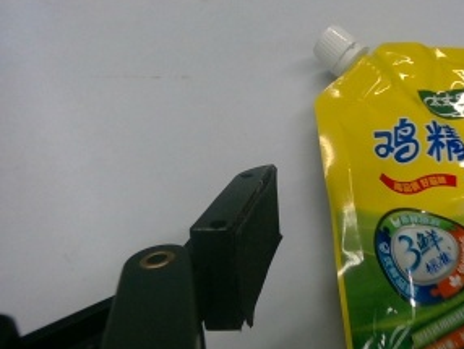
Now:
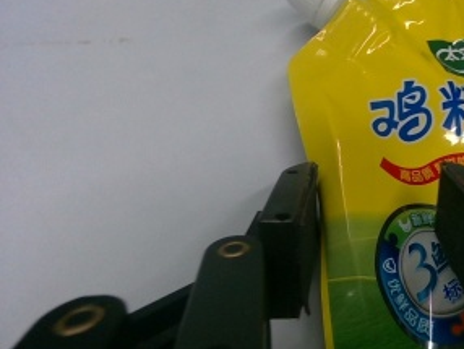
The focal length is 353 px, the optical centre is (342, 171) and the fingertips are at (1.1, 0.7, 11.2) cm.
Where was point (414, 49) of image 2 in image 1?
[408, 95]
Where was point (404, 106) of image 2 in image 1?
[399, 137]
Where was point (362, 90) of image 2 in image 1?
[368, 122]
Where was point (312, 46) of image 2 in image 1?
[332, 88]
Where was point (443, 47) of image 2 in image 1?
[429, 96]
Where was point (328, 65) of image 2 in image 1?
[344, 103]
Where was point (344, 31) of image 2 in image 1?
[357, 79]
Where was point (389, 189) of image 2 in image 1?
[385, 195]
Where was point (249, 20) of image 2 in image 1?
[282, 66]
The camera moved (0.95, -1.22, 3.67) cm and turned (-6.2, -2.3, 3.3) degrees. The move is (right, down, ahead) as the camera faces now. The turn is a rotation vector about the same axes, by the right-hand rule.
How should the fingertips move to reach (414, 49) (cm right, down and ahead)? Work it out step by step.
Match in image 1: (408, 95)
Lens distortion: small
Corrected for the turn = (408, 95) rotated by (6.2, 2.3, -3.3) degrees = (419, 49)
Parallax in x = 419 - 414 = 5 px, too small to triangulate
Depth by eye: about 12.9 cm
Right of the camera = (x - centre x) * depth / focal length = (414 - 342) * 12.9 / 353 = 2.6 cm
Down from the camera = (y - centre y) * depth / focal length = (49 - 171) * 12.9 / 353 = -4.5 cm
Offset = (right, down, depth) - fingertips = (2.6, -4.5, 12.9) - (1.1, 0.7, 11.2) = (1.5, -5.2, 1.7) cm
Would the fingertips close on that exact spot? no
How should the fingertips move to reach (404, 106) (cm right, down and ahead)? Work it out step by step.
Match in image 1: (399, 137)
Lens distortion: small
Corrected for the turn = (399, 137) rotated by (6.2, 2.3, -3.3) degrees = (412, 94)
Parallax in y = 94 - 106 = -12 px
Pixels from centre = 94 - 171 = -77 px
Depth = (focal length * move down - pixels from centre * move ahead) / parallax = (353 * (-1.22) - (-77) * 3.67) / (-12) = (-430.66 - (-282.59)) / (-12) = -148.07 / (-12) = 12.3 cm
Right of the camera = (x - centre x) * depth / focal length = (404 - 342) * 12.3 / 353 = 2.2 cm
Down from the camera = (y - centre y) * depth / focal length = (106 - 171) * 12.3 / 353 = -2.3 cm
Offset = (right, down, depth) - fingertips = (2.2, -2.3, 12.3) - (1.1, 0.7, 11.2) = (1.1, -3.0, 1.1) cm
Would the fingertips close on that exact spot? no
